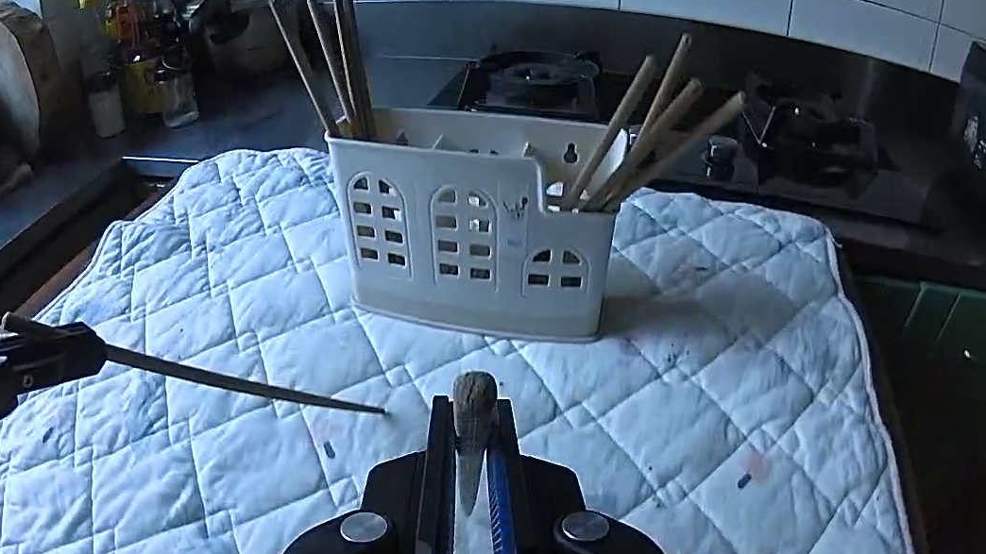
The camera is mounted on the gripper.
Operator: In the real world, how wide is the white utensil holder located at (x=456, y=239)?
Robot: approx. 18.5 cm
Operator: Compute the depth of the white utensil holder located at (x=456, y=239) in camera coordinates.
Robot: approx. 38.4 cm
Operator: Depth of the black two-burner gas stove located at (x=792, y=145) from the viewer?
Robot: approx. 72.4 cm
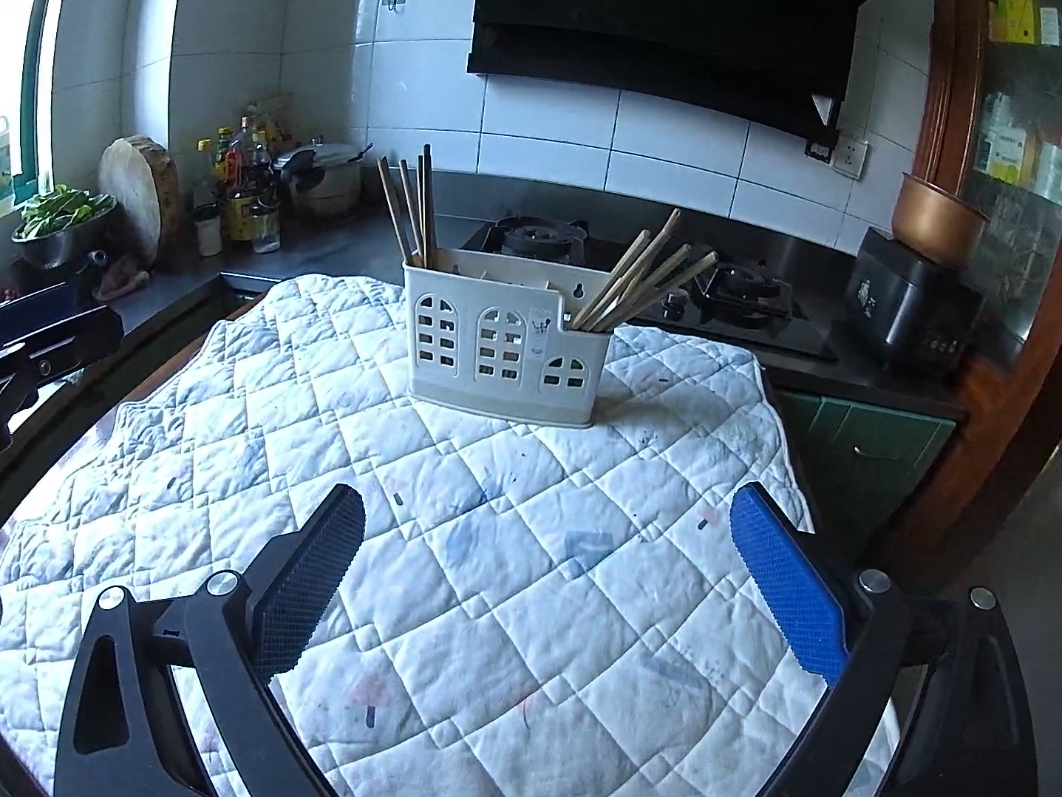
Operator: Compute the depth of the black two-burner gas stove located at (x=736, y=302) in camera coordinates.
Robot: approx. 83.1 cm
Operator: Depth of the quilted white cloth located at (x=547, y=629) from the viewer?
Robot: approx. 26.4 cm
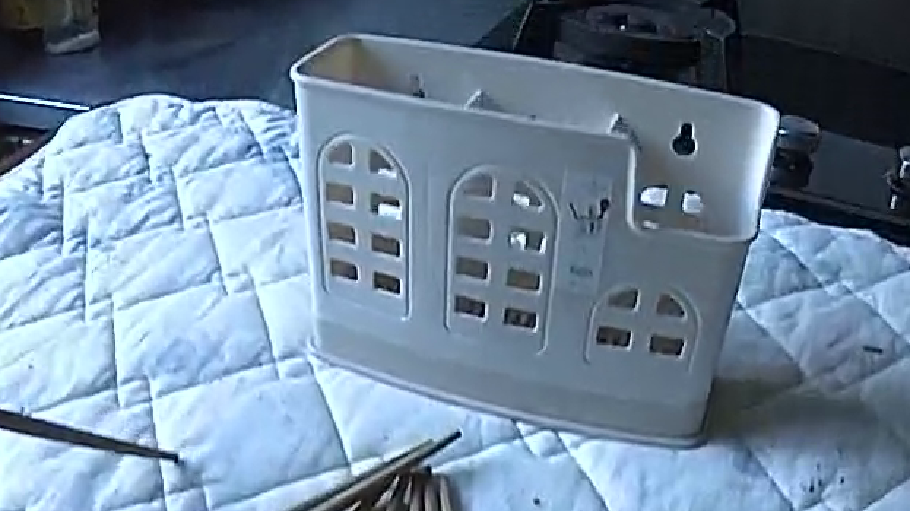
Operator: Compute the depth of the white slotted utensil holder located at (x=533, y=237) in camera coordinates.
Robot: approx. 35.2 cm
